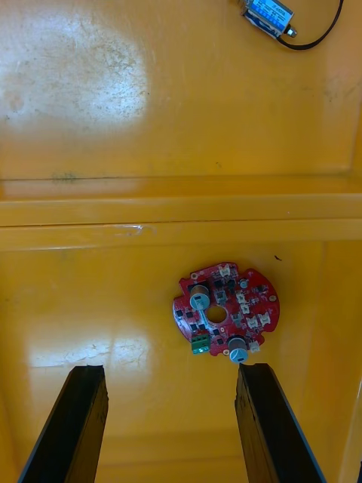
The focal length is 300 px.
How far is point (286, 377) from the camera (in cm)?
29.7
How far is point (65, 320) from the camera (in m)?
0.264
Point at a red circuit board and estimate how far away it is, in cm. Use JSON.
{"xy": [249, 304], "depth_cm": 25.5}
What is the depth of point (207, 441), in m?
0.316
